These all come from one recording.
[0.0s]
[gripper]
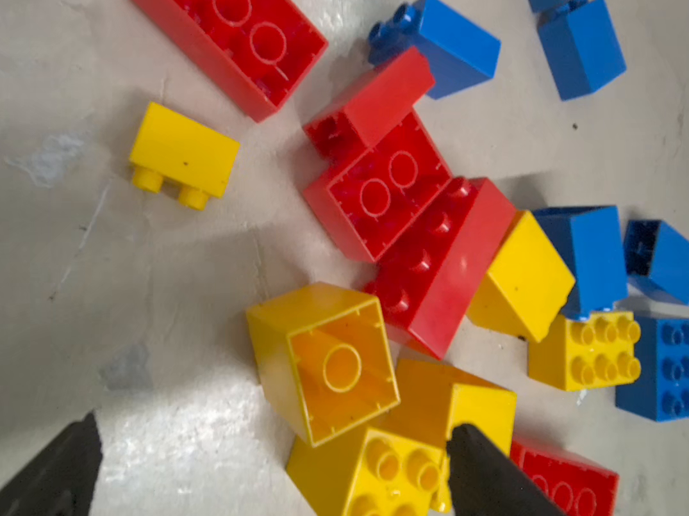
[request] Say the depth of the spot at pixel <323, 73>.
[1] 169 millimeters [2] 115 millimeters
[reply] 1
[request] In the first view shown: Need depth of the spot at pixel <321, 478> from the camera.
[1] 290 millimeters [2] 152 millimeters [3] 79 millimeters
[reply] 2
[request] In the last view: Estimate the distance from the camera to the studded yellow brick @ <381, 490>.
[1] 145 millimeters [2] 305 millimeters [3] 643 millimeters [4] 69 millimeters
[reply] 1
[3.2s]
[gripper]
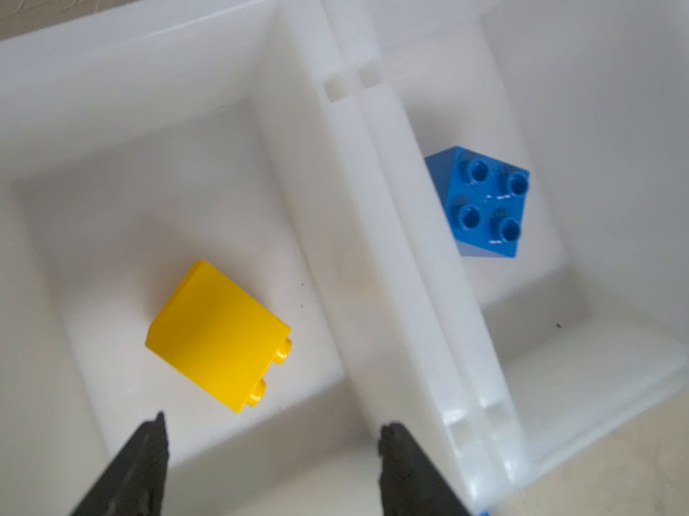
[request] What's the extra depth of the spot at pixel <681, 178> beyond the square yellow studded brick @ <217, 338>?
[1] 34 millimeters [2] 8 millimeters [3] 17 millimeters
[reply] 1
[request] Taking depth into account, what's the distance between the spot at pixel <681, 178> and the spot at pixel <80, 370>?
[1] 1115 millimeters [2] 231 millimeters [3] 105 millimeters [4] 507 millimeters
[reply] 2
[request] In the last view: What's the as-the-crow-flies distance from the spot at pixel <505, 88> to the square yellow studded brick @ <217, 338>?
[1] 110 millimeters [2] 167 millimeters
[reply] 2
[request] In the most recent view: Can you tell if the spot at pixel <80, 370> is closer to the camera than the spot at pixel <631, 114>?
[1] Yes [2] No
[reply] 1
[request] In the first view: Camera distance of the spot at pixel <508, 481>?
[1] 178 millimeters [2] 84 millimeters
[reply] 2
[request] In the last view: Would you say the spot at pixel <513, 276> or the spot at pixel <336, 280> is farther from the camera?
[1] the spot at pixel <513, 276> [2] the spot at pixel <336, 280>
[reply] 1
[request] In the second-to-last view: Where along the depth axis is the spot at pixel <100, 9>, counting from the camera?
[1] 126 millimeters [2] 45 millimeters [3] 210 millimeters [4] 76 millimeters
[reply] 1
